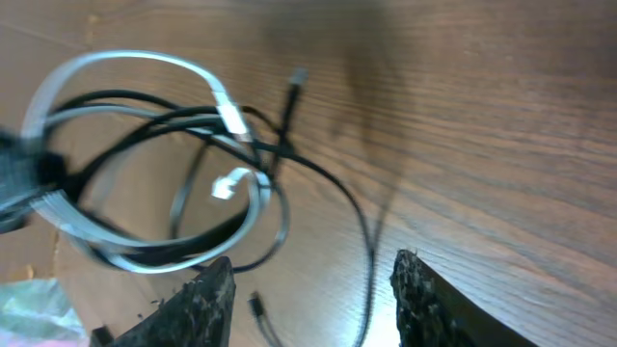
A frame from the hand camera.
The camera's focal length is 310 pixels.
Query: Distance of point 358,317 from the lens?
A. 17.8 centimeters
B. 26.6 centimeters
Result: B
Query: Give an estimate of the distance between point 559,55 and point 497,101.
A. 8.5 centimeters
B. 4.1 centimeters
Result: B
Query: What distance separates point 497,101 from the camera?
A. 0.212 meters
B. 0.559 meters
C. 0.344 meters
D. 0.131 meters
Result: A
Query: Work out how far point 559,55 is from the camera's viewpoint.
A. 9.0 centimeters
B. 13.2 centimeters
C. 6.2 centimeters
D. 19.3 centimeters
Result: D
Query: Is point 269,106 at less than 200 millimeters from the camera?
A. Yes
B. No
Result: B
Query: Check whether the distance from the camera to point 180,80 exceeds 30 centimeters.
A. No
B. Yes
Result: B
